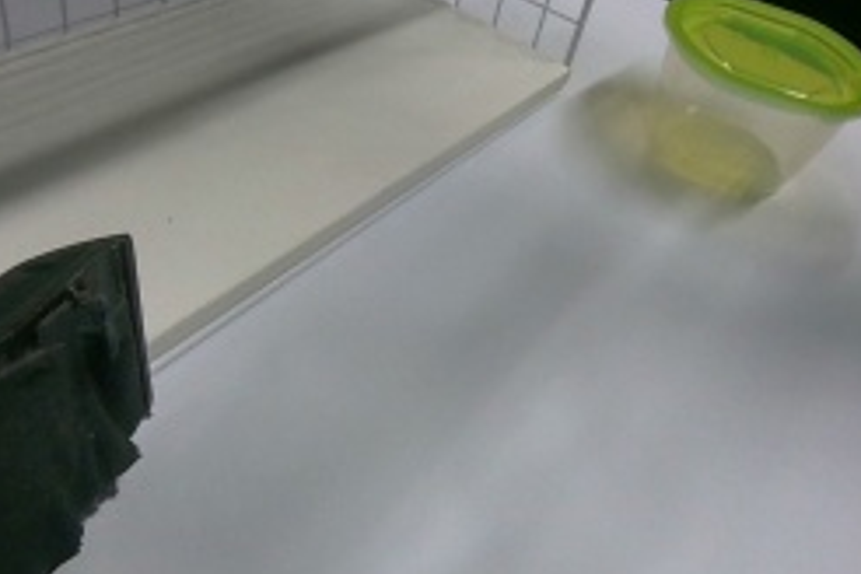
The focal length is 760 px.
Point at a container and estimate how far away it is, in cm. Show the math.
Location: (771, 82)
Opposite edges: (661, 71), (834, 129)
Size in pixels = sqrt((834 - 661)**2 + (129 - 71)**2) = 182 px
Actual size ~ 7.9 cm
Depth = focal length * actual size / size in pixels = 760 * 7.9 / 182 = 33.0 cm
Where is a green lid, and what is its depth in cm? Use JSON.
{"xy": [747, 40], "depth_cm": 36.2}
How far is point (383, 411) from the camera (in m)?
0.23
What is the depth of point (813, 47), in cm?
36.1
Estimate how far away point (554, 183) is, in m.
0.34
